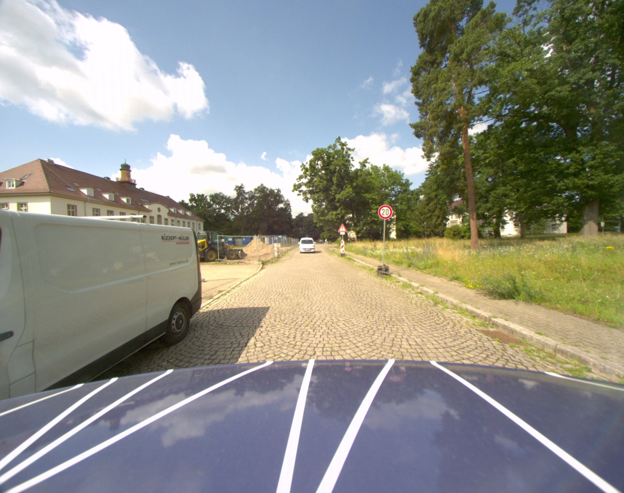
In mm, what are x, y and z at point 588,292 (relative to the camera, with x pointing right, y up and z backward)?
(7342, -1216, -6248)

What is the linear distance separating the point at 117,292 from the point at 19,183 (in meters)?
54.4

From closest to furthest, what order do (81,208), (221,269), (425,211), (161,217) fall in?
(221,269) → (81,208) → (161,217) → (425,211)

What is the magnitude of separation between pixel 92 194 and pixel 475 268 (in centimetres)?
5758

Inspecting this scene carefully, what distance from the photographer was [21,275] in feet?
6.05

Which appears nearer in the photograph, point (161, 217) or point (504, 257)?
point (504, 257)

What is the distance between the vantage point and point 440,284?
837cm

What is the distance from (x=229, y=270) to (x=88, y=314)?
11942mm

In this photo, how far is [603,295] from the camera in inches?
237

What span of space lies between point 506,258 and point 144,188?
7961 cm

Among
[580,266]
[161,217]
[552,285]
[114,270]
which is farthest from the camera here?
[161,217]

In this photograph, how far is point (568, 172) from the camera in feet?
70.2

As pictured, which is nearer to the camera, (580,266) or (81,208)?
(580,266)

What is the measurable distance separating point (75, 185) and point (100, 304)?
185 feet

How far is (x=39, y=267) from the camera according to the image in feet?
6.47

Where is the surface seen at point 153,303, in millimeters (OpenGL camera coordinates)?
(-2181, -789, -3291)

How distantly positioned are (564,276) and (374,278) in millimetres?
6118

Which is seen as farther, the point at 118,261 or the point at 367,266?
the point at 367,266

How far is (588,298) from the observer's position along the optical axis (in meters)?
5.75

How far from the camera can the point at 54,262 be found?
2079 millimetres

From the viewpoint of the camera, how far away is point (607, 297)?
588 cm

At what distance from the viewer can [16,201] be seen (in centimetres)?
3489

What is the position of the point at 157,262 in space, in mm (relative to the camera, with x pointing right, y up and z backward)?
(-2236, -224, -3436)
